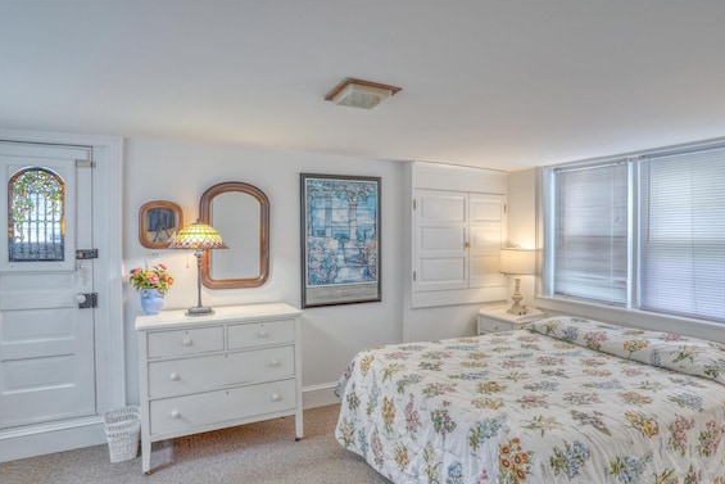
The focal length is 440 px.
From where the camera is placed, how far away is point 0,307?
9.32 ft

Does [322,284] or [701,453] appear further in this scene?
[322,284]

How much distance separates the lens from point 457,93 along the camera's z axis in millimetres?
2076

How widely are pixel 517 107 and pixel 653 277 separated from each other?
2052 mm

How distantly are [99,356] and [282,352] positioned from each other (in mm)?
1262

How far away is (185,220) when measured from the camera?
326cm

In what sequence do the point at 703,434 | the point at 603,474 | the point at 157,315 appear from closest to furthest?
the point at 603,474, the point at 703,434, the point at 157,315

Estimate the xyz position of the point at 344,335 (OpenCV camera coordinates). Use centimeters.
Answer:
(-16, 82, 385)

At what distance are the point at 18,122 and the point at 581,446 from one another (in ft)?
11.0

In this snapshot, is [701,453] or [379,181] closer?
[701,453]

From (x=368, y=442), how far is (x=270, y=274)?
1.54m

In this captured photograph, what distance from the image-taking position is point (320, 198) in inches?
145

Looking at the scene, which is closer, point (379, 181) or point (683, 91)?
point (683, 91)

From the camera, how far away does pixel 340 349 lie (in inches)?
151

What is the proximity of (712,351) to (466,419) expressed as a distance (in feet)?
5.11

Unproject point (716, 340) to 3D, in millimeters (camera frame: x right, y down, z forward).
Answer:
(2374, 663, 2939)

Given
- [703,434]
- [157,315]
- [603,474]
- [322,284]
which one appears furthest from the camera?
[322,284]

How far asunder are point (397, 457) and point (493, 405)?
0.65 m

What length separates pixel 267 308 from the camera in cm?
326

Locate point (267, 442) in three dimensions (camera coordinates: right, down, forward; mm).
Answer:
(-656, 1385, 3059)

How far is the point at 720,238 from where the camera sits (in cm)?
299

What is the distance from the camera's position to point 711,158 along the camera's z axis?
9.95ft

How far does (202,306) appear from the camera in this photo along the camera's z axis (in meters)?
3.16
